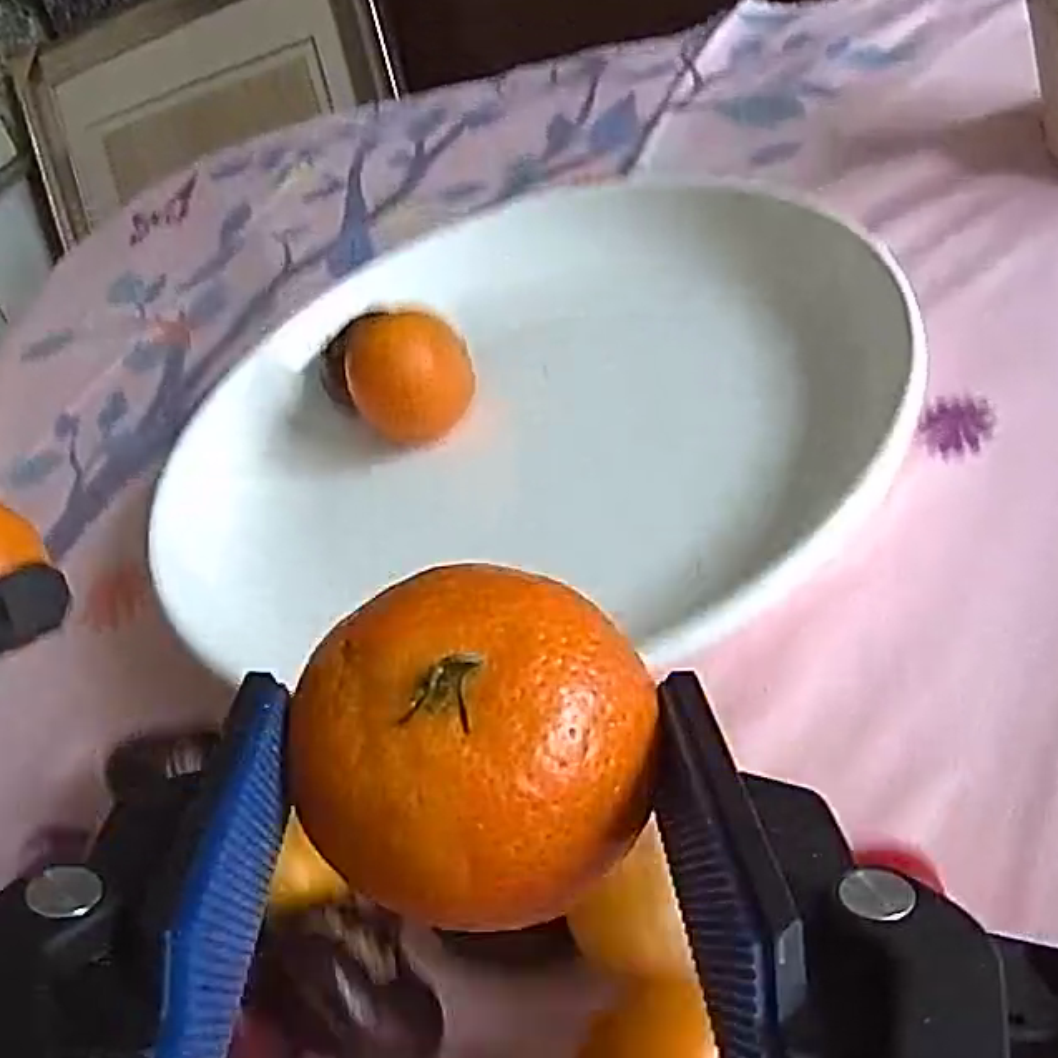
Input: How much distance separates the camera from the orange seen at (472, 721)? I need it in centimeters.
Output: 10.2
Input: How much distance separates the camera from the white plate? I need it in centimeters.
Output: 33.9
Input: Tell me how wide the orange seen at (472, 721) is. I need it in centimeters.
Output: 4.0
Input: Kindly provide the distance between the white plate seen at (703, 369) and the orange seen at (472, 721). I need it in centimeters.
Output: 25.4
